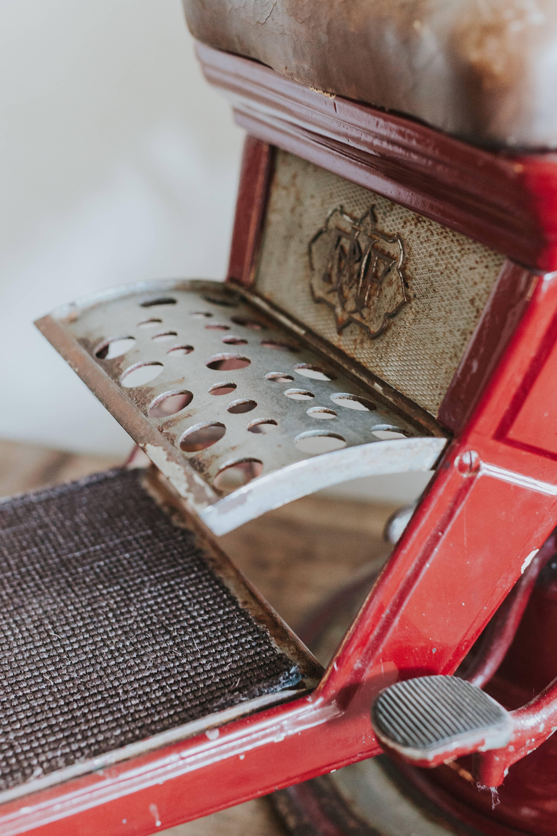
Q1. Planning a pinch grasp on the embossed metal emblem: how wide is it?
1) 12 cm
2) 22 cm
3) 40 cm
4) 75 cm
A1. 1)

Q2. The curved metal plate — how long is it?
1) 35 cm
2) 16 cm
A2. 1)

Q3. depth of the curved metal plate
1) 83 cm
2) 14 cm
3) 25 cm
4) 46 cm
A3. 1)

Q4. Need depth of the embossed metal emblem from the camera.
1) 150 cm
2) 89 cm
3) 53 cm
4) 31 cm
A4. 2)

Q5. camera to the textured metal panel seen at (426, 274) distance pls
1) 52 cm
2) 33 cm
3) 82 cm
A5. 3)

